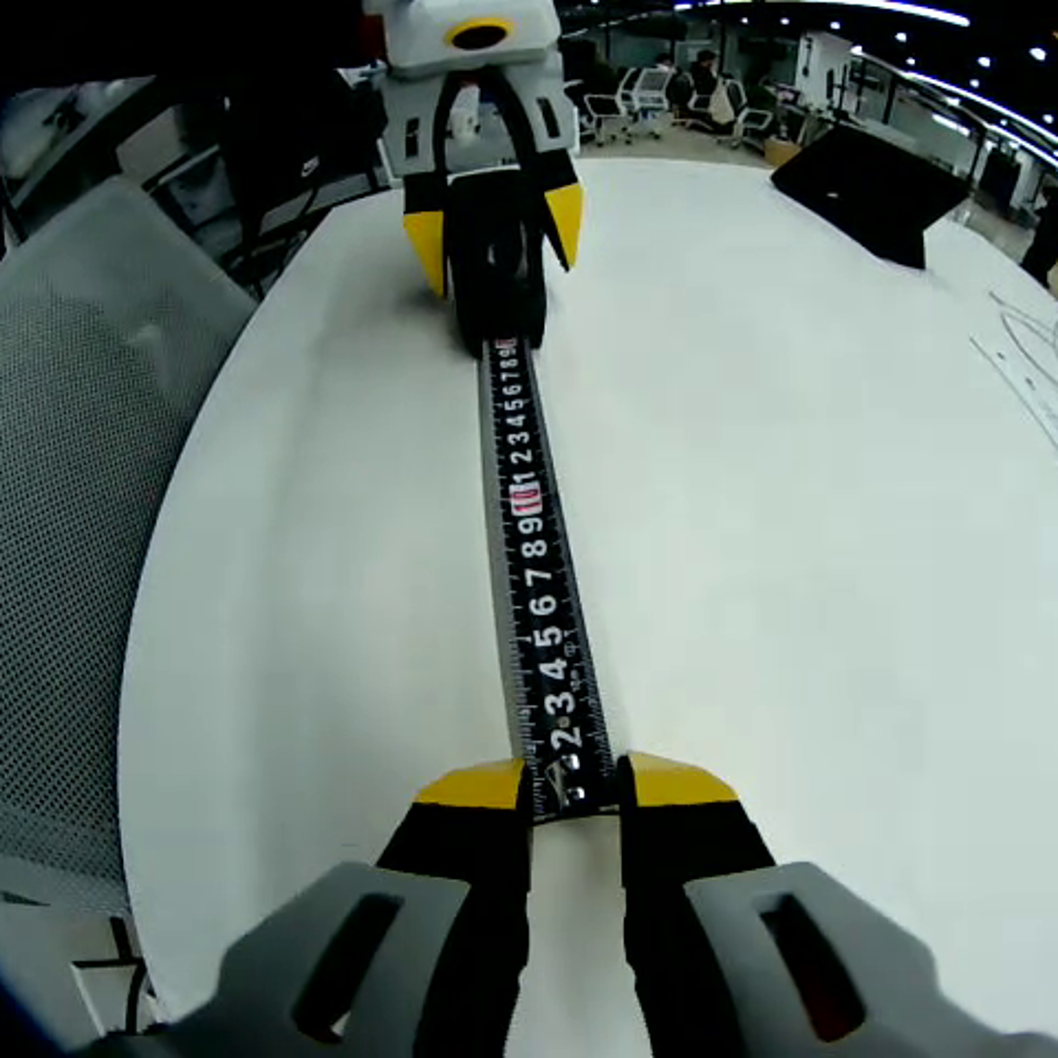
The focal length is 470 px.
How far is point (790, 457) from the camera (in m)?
0.181
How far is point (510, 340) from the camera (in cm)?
20.6
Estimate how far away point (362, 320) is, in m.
0.254
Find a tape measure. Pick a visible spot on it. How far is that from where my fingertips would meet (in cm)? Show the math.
Where the fingertips would meet: at (576, 755), depth ≈ 12.5 cm
Tape measure: at (560, 728), depth ≈ 12.1 cm
Forward = object depth - fingertip depth = 12.1 - 12.5 = -0.4 cm
Right of the fingertips ≈ -0.5 cm
Down from the fingertips ≈ -1.1 cm
Distance = √(forward² + right² + down²) = √((-0.4)² + (-0.5)² + (-1.1)²) = 1.3 cm
